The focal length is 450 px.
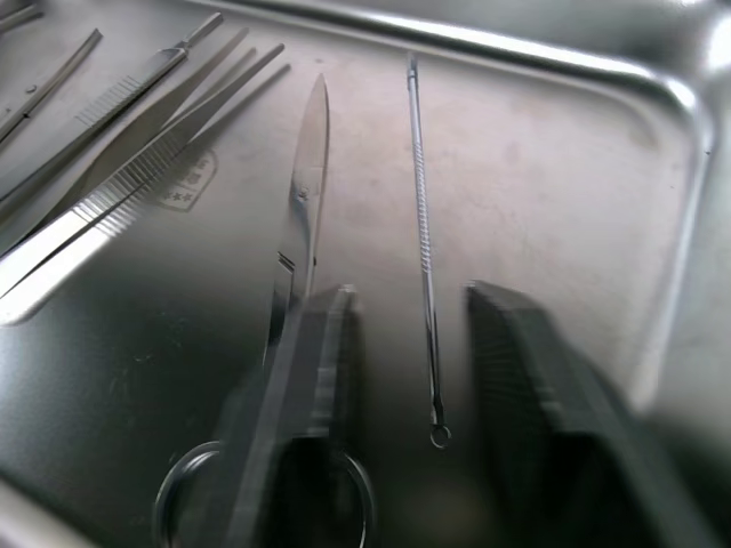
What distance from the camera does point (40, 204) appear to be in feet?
0.421

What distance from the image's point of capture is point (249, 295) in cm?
10.9

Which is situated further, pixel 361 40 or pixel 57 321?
pixel 361 40

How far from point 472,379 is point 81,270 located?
0.102 metres

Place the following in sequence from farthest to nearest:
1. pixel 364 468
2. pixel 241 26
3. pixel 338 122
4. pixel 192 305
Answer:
pixel 241 26
pixel 338 122
pixel 192 305
pixel 364 468

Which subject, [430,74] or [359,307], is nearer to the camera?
[359,307]

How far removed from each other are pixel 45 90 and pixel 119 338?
0.106 metres

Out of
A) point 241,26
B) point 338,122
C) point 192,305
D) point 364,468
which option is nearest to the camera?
point 364,468

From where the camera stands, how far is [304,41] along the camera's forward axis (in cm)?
15.6

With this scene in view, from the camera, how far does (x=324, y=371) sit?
6.7cm

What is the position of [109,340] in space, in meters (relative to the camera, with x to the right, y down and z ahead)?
(-0.062, 0.017, 0.108)

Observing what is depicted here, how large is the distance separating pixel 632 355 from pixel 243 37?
0.515ft

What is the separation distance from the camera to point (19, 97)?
15.6cm

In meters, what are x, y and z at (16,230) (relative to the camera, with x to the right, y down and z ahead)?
(-0.099, -0.012, 0.127)

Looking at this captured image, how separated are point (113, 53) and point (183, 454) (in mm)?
148

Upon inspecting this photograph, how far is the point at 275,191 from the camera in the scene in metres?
0.124

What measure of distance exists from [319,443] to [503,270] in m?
0.065

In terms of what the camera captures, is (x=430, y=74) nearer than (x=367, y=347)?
No

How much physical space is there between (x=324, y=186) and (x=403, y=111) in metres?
0.036

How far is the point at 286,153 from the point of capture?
130 mm

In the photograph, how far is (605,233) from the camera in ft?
0.368

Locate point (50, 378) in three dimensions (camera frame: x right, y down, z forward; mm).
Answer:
(-74, 25, 104)

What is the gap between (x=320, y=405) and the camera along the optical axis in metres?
0.062
